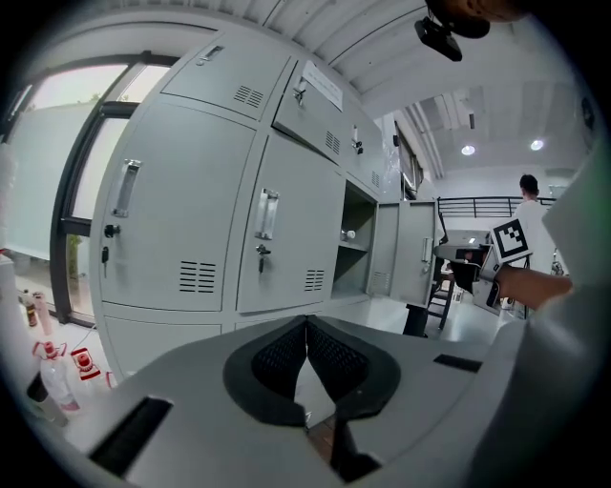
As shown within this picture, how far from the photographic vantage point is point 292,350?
0.280 ft

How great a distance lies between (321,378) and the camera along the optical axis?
3.20 inches

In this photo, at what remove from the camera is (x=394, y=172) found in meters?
0.913

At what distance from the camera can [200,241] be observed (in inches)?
9.52

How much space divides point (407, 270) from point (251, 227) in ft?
1.921

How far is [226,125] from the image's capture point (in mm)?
243

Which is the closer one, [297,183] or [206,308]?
[206,308]

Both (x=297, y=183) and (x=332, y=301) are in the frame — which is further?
(x=332, y=301)

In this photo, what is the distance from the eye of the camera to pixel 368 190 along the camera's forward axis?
560mm

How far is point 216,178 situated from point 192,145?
90 millimetres

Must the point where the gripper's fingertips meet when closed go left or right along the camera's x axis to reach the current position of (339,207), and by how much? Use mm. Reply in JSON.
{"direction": "right", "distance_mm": 105}

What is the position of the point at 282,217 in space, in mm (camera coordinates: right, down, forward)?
(-54, -66, 335)

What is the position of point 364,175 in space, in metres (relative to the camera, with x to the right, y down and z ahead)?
(0.247, -0.292, 0.540)

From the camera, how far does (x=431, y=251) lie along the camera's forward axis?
45.3 cm

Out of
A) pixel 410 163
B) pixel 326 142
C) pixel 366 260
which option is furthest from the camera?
pixel 410 163

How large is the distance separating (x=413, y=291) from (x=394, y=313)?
14.28 inches

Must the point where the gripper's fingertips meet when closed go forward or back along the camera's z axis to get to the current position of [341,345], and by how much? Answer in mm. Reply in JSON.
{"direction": "back", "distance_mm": 40}

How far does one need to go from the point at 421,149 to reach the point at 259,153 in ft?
20.104

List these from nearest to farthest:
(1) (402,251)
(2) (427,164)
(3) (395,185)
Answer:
(1) (402,251)
(3) (395,185)
(2) (427,164)

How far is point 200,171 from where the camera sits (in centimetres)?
22.9

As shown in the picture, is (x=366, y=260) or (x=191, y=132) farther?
(x=366, y=260)

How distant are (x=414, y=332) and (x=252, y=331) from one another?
1.787m

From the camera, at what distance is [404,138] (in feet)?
11.020

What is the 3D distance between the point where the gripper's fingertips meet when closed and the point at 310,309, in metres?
0.332

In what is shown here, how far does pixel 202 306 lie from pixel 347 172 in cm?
57.6

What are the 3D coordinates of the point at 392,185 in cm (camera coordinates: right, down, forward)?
(62.4, -42.9, 88.5)

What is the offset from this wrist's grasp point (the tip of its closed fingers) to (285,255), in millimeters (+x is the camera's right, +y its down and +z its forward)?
(-54, -28, 237)
